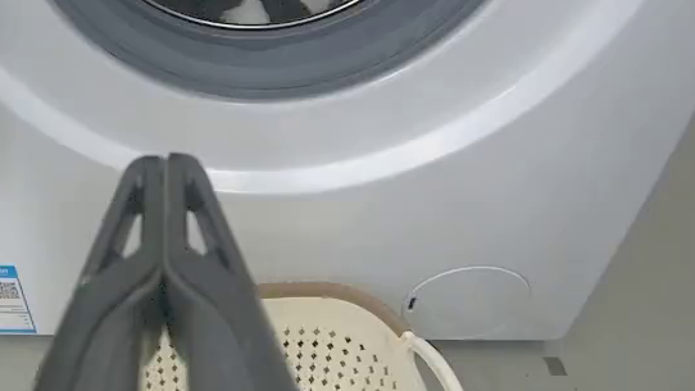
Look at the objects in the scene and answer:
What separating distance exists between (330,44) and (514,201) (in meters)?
0.199

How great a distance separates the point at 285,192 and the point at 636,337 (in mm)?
444

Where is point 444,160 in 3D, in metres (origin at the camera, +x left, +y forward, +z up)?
(-0.069, 0.505, 0.026)

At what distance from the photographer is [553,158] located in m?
0.519

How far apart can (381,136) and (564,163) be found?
13.7 centimetres

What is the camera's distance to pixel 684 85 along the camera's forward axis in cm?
48.7

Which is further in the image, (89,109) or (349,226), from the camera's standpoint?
(349,226)

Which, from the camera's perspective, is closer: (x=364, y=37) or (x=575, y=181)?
(x=364, y=37)

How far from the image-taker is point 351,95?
0.474 meters

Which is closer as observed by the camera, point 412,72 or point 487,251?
point 412,72

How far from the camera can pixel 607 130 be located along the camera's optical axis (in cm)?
50.7

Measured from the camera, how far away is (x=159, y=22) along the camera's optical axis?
17.79 inches

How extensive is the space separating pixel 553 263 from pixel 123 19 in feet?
1.383

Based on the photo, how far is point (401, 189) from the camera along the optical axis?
51.8 centimetres

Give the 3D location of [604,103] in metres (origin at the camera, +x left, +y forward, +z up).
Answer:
(-0.174, 0.489, 0.066)

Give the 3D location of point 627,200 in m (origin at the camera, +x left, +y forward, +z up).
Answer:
(-0.213, 0.563, -0.002)

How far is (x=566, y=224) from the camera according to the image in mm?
574

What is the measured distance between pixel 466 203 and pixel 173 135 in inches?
9.40

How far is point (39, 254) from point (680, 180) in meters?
0.819

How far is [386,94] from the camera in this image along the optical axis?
0.477 metres

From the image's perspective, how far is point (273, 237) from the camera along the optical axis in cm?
53.8
